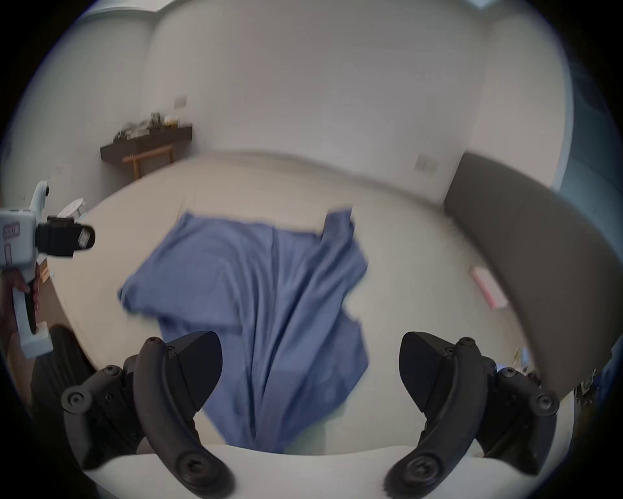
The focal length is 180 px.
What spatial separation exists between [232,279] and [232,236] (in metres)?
0.158

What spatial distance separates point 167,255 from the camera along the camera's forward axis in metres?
0.384

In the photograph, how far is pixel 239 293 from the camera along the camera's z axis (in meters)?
0.359

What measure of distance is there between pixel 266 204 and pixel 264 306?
0.443 meters

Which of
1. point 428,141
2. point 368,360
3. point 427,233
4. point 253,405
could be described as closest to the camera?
point 253,405

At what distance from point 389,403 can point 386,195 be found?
1.090 m

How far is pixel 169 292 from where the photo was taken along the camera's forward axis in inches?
12.20

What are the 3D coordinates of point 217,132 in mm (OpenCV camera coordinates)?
(-803, -1000, 1232)

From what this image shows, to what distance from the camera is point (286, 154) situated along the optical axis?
1284mm

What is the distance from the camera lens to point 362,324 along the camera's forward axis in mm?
358

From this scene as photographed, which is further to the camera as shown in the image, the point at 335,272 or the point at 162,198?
the point at 162,198

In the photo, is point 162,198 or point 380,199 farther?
point 380,199

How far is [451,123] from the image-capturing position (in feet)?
2.840

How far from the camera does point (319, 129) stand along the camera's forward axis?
1135 mm

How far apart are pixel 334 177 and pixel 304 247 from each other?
2.635 feet

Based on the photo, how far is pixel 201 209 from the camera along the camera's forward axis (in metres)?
0.578

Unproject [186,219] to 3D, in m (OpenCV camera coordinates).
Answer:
(-0.414, -0.100, 0.514)

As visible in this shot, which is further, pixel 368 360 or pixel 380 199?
pixel 380 199

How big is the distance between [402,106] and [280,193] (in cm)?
106.6

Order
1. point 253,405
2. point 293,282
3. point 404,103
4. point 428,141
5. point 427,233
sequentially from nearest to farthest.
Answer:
1. point 253,405
2. point 293,282
3. point 427,233
4. point 404,103
5. point 428,141

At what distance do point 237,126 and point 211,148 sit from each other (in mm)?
331

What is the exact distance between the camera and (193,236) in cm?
45.8

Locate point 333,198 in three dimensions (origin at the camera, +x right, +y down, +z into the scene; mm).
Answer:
(103, -243, 845)
